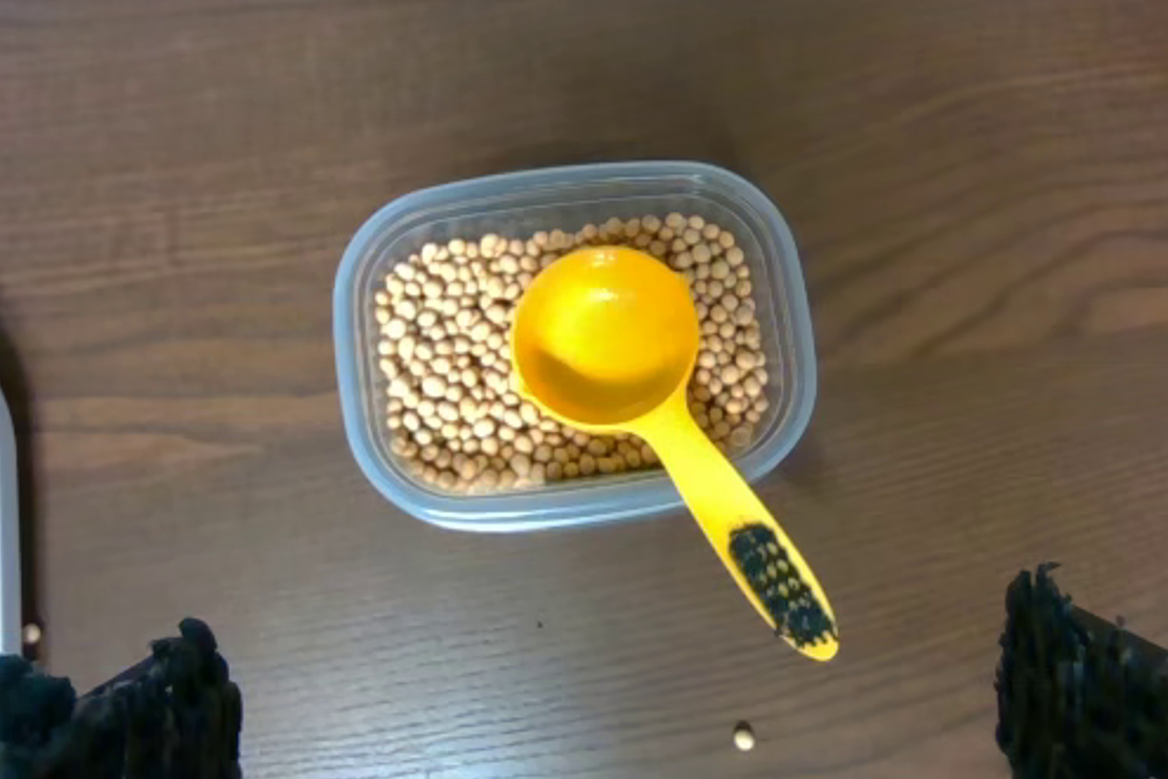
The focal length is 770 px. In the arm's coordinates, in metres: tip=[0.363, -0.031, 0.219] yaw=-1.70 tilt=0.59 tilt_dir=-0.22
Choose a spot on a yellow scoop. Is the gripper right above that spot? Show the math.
Yellow scoop: at (607, 324)
Where the gripper would land: (562, 576)
Offset right in the picture ≈ 0.013 m
Offset up in the picture ≈ 0.090 m
Picture right, in the arm's axes = (cos(yaw), sin(yaw)) = (cos(-1.70), sin(-1.70)) = (-0.129, -0.992)
Picture up, in the arm's axes = (-sin(yaw), cos(yaw)) = (0.992, -0.129)
Move = offset right × picture right + offset up × picture up = 0.013 × (-0.129, -0.992) + 0.090 × (0.992, -0.129) = (0.088, -0.025) m
New position = tip + move = (0.363, -0.031) + (0.088, -0.025) = (0.451, -0.056) m
Distance to move = √(0.088² + (-0.025)²) = 0.091 m
Lined up (within 0.02 m)? 0.091 ≥ 0.02, so no
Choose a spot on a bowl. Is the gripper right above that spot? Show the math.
Bowl: at (522, 201)
Where the gripper would land: (562, 576)
Offset right in the picture ≈ -0.017 m
Offset up in the picture ≈ 0.132 m
Picture right, in the arm's axes = (cos(yaw), sin(yaw)) = (cos(-1.70), sin(-1.70)) = (-0.129, -0.992)
Picture up, in the arm's axes = (-sin(yaw), cos(yaw)) = (0.992, -0.129)
Move = offset right × picture right + offset up × picture up = -0.017 × (-0.129, -0.992) + 0.132 × (0.992, -0.129) = (0.133, 0.000) m
New position = tip + move = (0.363, -0.031) + (0.133, 0.000) = (0.496, -0.031) m
Distance to move = √(0.133² + 0.000²) = 0.133 m
Lined up (within 0.02 m)? 0.133 ≥ 0.02, so no
